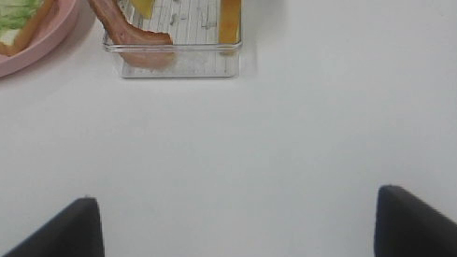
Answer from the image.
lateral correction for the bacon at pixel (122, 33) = Left 3.8 in.
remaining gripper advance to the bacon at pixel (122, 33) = 13.6 in.
